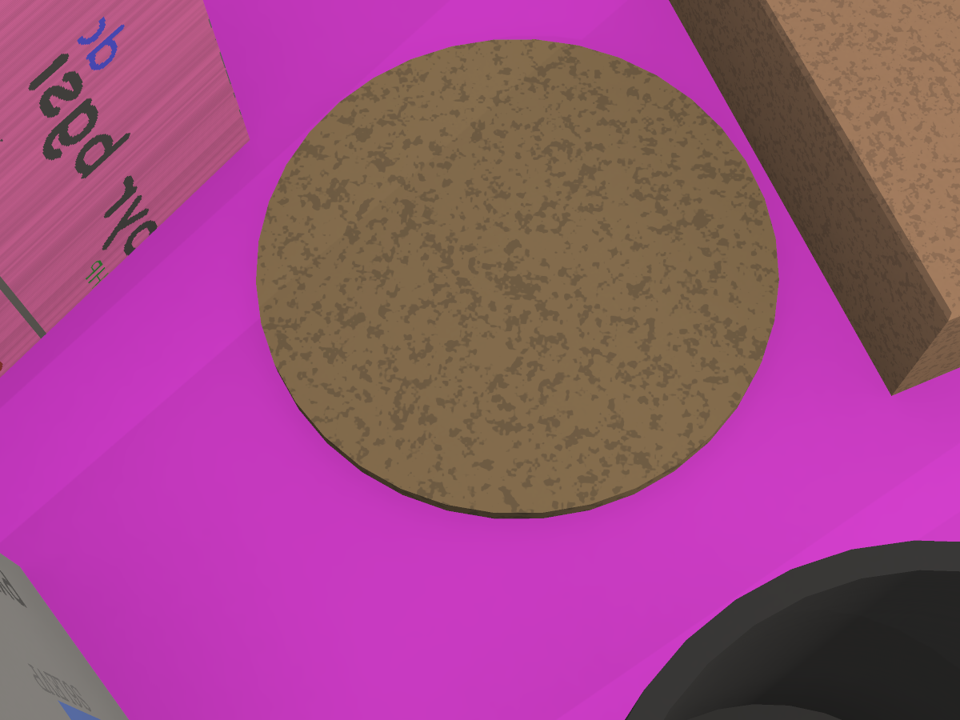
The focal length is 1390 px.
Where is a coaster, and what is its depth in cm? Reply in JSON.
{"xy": [517, 278], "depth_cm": 25.9}
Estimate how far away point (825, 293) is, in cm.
26.1
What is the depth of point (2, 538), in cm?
24.7
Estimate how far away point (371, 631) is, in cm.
23.9
